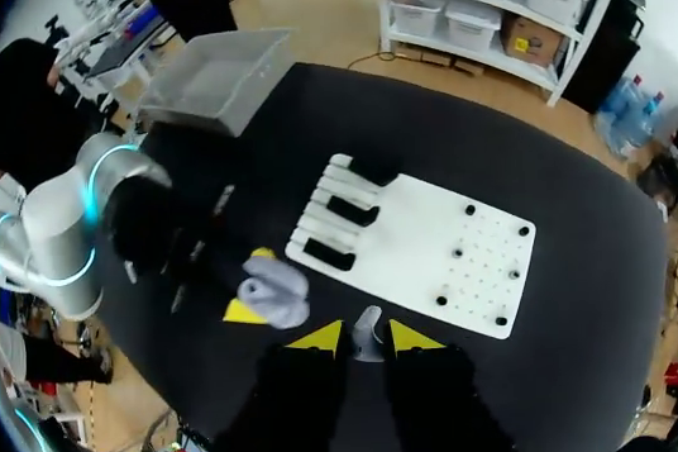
**In the real world, how wide is the white perforated board at pixel (409, 266)?**
6.1 inches

